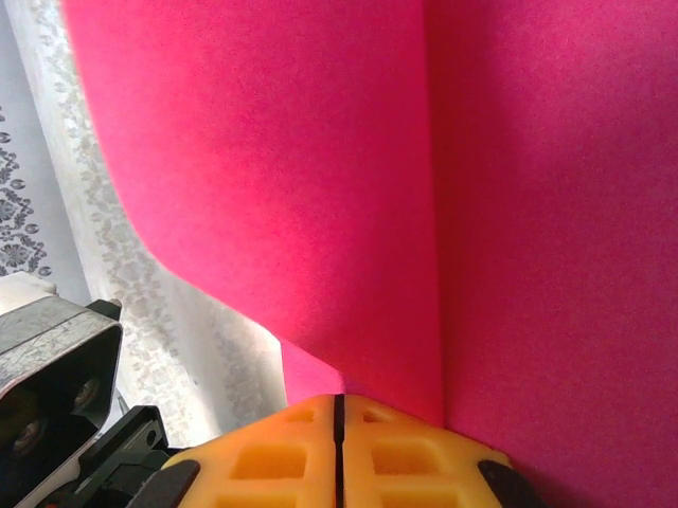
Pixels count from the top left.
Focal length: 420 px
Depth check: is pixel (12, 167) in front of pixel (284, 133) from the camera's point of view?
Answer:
No.
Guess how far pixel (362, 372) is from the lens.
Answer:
8.3 centimetres.
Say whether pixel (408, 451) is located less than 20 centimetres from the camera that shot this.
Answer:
Yes.
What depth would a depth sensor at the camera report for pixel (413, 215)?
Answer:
7.0 centimetres.
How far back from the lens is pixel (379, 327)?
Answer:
7.8 centimetres.
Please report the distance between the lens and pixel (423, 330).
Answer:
7.4 centimetres.
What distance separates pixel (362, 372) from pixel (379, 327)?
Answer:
1.1 centimetres.
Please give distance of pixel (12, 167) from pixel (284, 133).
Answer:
62.9 centimetres.
